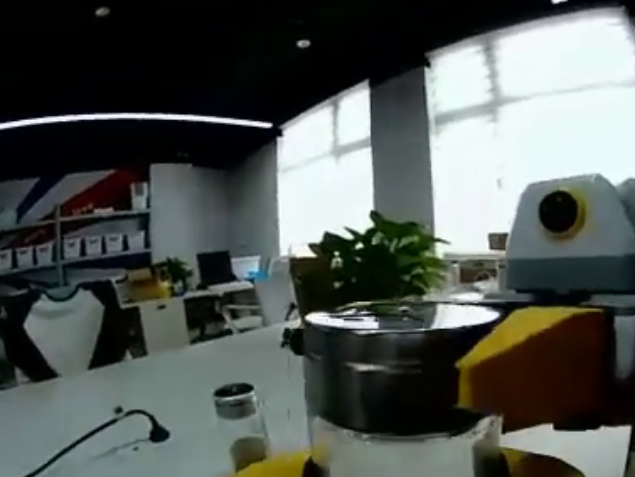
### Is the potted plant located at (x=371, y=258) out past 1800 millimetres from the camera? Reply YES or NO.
NO

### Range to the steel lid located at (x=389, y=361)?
65 millimetres

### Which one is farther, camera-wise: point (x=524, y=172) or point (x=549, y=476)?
point (x=524, y=172)

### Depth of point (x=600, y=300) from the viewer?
110 millimetres

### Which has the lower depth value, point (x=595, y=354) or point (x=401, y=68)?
point (x=595, y=354)

